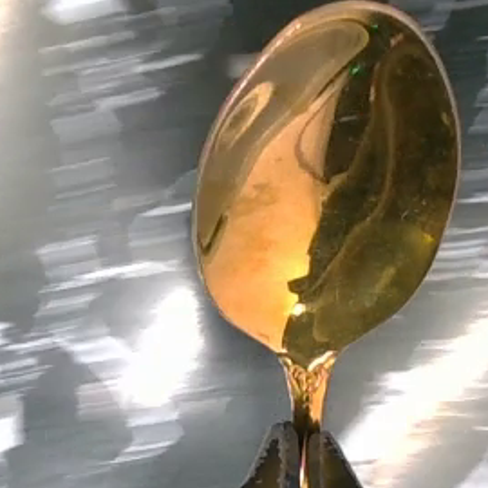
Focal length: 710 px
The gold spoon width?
roughly 4.5 cm
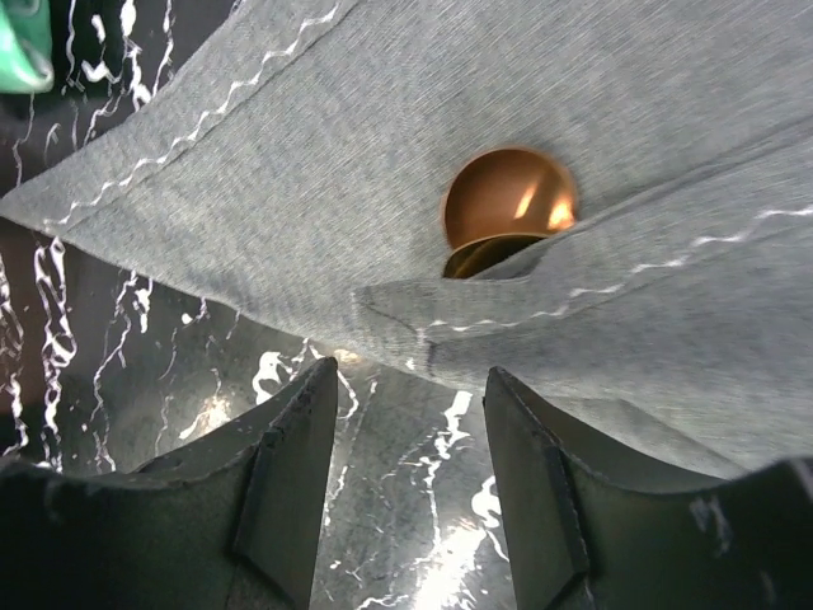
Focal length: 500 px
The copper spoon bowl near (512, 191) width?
roughly 3.1 cm
